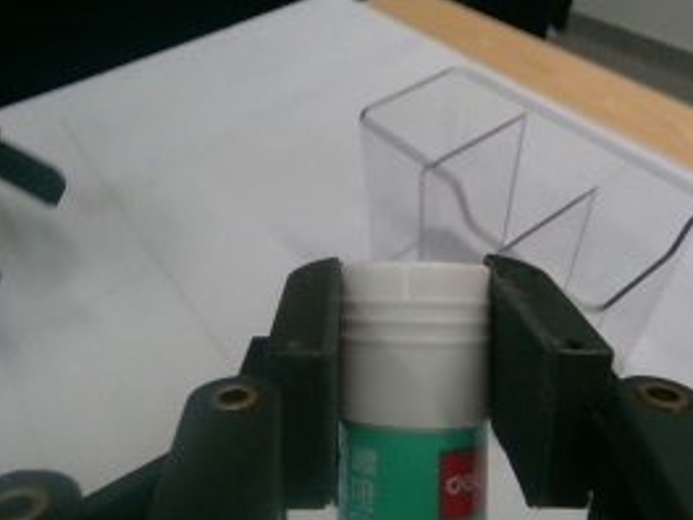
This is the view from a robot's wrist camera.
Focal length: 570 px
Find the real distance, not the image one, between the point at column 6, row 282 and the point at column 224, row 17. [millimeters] 855 millimeters.
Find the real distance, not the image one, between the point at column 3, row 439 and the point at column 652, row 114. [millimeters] 472 millimeters.
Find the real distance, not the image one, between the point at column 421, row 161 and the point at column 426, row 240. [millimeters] 40 millimeters.
